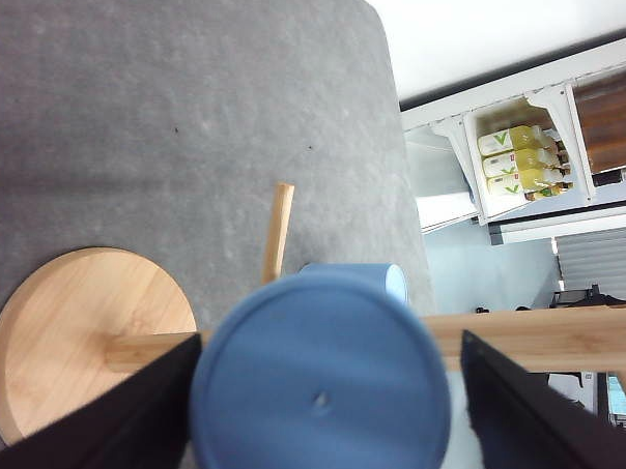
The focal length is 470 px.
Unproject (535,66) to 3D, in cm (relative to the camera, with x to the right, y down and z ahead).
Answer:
(65.7, -49.6, 137.4)

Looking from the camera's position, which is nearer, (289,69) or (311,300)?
(311,300)

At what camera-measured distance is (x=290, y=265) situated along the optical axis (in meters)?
0.541

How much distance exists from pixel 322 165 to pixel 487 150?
3.478 ft

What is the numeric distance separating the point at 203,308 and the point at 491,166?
1.327 meters

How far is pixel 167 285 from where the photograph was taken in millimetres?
378

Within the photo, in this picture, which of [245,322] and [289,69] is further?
[289,69]

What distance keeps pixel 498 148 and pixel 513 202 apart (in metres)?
0.219

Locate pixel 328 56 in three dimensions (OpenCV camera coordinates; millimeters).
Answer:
(23, -267, 707)

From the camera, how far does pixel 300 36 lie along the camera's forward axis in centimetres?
64.5

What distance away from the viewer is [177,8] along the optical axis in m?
0.458

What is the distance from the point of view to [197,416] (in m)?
0.096

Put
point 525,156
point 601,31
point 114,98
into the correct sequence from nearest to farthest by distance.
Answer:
1. point 114,98
2. point 601,31
3. point 525,156

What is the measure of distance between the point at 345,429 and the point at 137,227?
1.054ft

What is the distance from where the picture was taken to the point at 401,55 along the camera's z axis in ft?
3.752

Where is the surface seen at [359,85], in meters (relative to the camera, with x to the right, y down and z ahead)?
(0.077, -0.249, 0.784)

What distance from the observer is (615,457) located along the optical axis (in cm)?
7.2

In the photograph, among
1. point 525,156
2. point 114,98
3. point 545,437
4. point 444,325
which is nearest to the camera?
point 545,437

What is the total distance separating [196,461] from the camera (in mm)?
97

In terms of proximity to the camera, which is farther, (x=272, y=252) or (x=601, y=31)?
(x=601, y=31)

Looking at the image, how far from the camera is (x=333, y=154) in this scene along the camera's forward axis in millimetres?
670

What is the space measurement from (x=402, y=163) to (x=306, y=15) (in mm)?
340

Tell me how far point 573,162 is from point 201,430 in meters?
1.504
